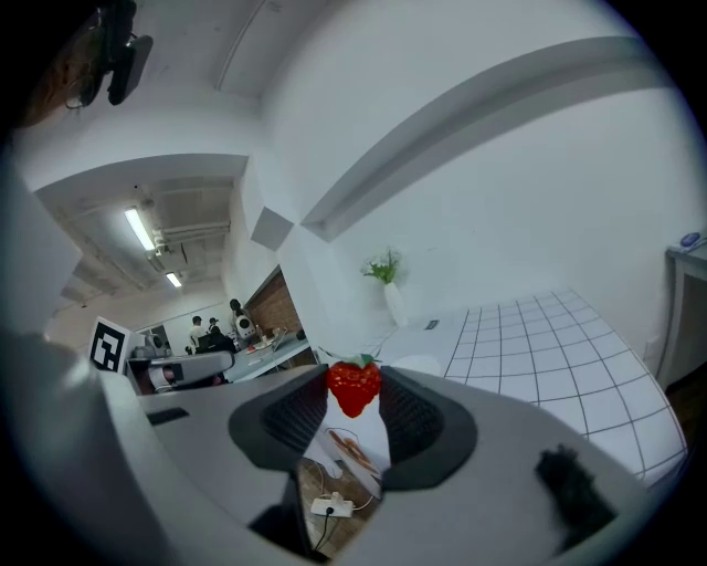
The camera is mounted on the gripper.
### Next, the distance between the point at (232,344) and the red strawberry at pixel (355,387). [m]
Straight line: 2.550 metres.

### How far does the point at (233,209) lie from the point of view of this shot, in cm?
216.9 centimetres from the camera.

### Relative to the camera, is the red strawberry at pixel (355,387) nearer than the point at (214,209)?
Yes

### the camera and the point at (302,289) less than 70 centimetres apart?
No

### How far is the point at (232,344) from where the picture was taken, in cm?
189.3 centimetres from the camera.

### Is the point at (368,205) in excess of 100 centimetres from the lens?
No

